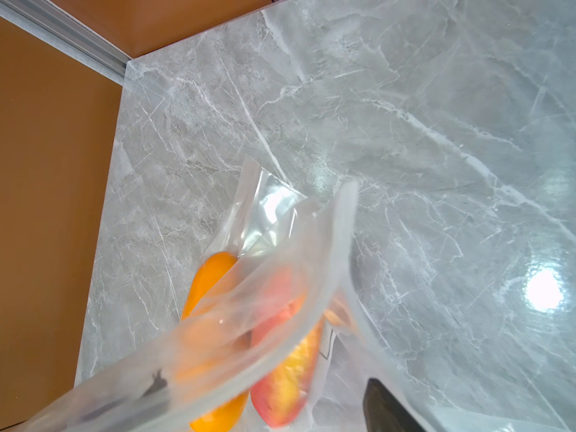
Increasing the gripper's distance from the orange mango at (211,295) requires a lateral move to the right.
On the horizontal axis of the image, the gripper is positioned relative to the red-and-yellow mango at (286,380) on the left.
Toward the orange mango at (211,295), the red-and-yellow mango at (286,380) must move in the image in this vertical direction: up.
